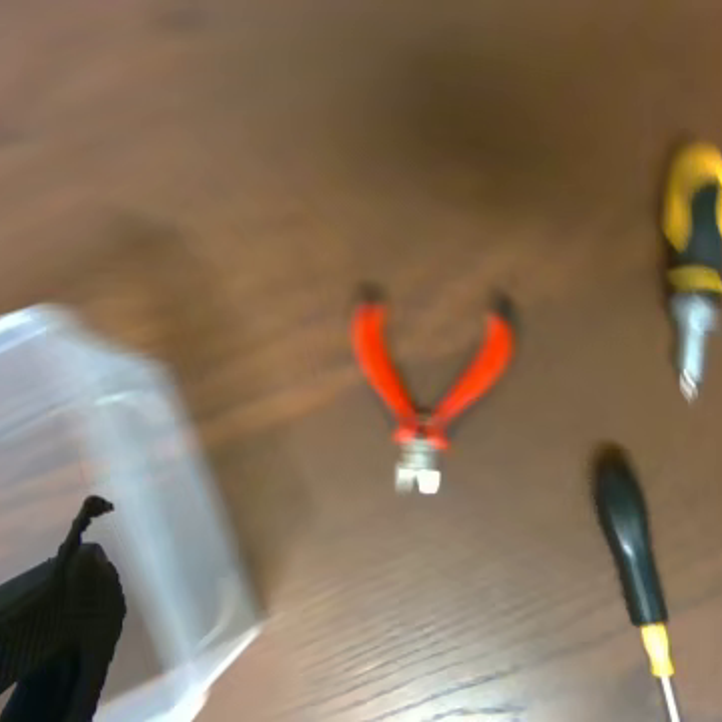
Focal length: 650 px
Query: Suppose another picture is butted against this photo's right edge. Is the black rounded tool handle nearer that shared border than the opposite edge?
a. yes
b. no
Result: a
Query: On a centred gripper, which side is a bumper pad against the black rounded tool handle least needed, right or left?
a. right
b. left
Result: b
